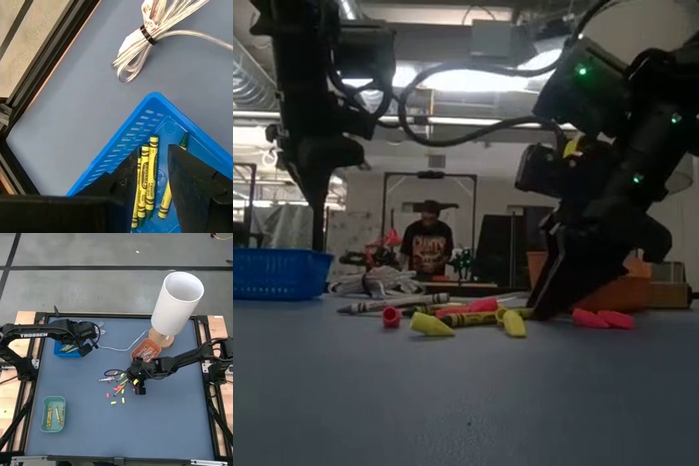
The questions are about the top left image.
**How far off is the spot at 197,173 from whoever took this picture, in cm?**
7.1 centimetres

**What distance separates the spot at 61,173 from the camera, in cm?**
28.1 centimetres

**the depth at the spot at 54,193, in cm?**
28.9 centimetres

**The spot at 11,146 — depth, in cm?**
32.3 centimetres

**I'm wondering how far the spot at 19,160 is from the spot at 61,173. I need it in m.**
0.081 metres

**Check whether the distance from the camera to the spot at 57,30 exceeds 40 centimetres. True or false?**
false

